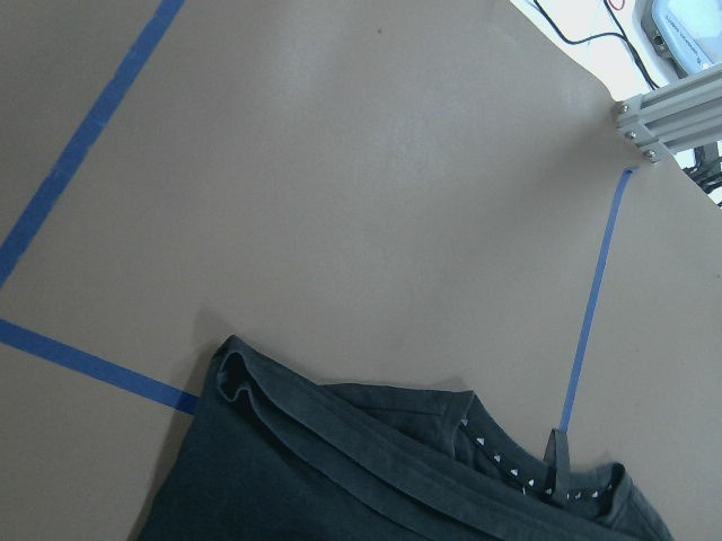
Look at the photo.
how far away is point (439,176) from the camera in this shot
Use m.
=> 0.394 m
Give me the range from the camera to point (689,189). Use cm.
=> 56.2 cm
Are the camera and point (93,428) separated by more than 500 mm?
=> no
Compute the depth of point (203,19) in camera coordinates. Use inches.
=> 12.4 in
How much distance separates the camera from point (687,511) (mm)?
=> 495 mm
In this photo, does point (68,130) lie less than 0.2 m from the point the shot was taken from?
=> no
